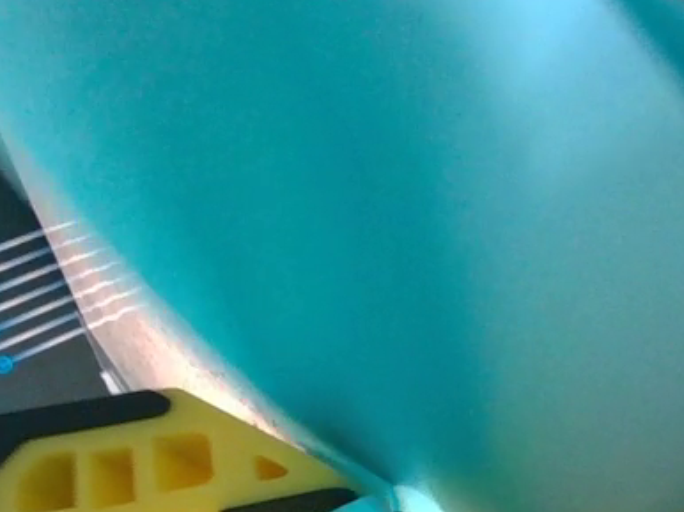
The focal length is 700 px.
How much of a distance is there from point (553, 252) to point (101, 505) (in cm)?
9.4

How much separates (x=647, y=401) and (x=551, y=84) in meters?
0.026

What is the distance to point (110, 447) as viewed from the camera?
121 mm

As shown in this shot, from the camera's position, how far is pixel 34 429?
124 mm

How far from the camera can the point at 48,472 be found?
12.2 cm

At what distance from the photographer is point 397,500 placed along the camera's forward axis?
11.1 cm

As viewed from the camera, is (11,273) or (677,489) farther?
(11,273)

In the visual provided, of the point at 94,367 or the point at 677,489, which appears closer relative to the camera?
the point at 677,489

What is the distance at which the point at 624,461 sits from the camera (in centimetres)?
6.0

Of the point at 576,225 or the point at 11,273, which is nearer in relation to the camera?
the point at 576,225

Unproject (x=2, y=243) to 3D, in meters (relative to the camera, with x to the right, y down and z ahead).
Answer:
(-0.326, -0.011, 0.675)

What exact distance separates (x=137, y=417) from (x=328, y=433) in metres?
0.036

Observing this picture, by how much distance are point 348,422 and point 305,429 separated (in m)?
0.016

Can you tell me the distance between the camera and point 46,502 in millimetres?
121

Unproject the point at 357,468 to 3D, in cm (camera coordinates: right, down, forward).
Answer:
(0.3, 3.6, 11.7)

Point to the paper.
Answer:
(468,179)

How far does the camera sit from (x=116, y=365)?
56.9 centimetres

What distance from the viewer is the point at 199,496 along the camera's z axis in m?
0.114
